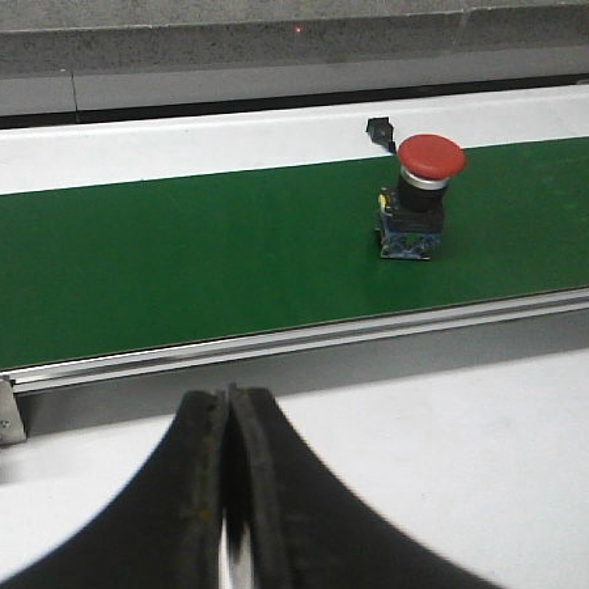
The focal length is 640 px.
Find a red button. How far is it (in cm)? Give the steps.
Pixel: (429, 156)
Edges: (398, 156), (464, 156)
Apparent size = 464 - 398 = 66 px
Actual size: about 3.7 cm
Distance from the camera = focal length * actual size / apparent size = 640 * 3.7 / 66 = 35.9 cm
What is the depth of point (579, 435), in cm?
41.2
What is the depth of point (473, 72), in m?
0.674
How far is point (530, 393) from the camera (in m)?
0.433
